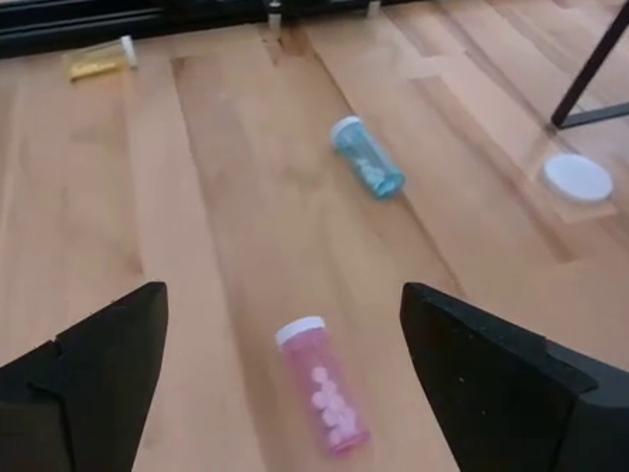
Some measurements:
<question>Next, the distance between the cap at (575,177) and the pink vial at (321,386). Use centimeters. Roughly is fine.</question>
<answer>25cm</answer>
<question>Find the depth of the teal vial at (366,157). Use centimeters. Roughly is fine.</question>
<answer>33cm</answer>
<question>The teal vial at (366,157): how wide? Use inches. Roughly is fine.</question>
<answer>1in</answer>
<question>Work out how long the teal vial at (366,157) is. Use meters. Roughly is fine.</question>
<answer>0.07m</answer>
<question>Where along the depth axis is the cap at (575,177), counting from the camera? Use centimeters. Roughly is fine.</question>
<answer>32cm</answer>
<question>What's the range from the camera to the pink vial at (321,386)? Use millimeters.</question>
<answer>232mm</answer>
